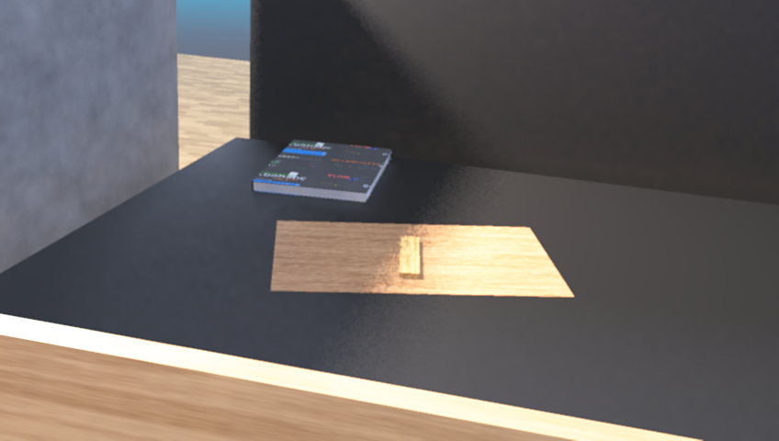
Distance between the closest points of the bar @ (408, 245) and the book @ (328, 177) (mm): 145
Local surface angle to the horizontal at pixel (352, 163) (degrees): 0
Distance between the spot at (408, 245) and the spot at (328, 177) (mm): 255
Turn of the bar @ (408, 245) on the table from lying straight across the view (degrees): 89
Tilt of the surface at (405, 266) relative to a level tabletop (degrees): 0
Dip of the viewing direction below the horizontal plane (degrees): 20
